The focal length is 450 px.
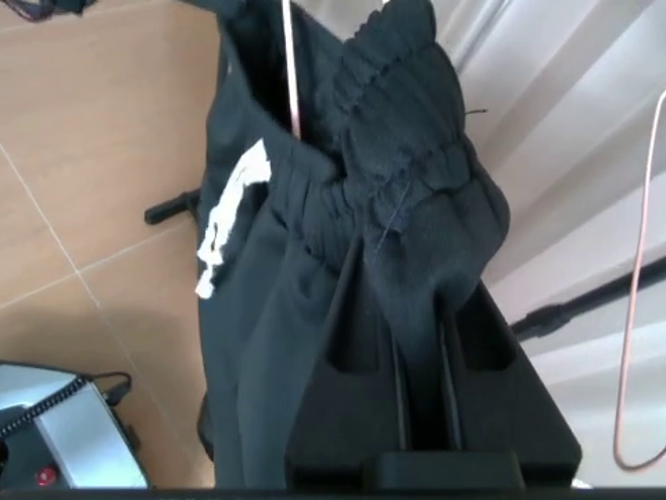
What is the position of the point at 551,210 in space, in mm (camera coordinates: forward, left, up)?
(922, -470, 85)

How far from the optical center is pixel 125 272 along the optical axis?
1.242 m

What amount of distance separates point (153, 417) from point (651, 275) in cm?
109.6

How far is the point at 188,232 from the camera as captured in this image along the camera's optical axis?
1.337 m

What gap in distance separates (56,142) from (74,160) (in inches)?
2.90

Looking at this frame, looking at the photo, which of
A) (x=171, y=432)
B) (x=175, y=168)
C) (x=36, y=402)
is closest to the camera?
(x=36, y=402)

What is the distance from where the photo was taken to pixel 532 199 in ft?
3.108

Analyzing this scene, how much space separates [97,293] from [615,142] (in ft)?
4.026

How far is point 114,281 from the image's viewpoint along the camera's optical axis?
1224mm

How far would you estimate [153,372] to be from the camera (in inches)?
45.39

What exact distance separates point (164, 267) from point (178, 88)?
2.136 ft

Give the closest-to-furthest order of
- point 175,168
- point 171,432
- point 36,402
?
1. point 36,402
2. point 171,432
3. point 175,168

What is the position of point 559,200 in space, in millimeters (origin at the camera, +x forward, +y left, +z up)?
(891, -472, 103)

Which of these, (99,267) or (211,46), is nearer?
(99,267)

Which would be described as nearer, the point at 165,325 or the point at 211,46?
the point at 165,325

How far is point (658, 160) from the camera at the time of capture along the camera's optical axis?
671 mm

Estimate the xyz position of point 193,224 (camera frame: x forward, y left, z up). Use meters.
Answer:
(1.351, 0.409, 0.076)

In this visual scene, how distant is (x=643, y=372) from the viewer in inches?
36.29

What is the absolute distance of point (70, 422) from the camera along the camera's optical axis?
0.836 metres

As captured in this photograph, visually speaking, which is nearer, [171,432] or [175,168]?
[171,432]

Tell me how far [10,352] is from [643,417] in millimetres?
1486

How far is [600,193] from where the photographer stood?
0.803 meters

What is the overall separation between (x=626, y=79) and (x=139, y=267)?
1.196 metres
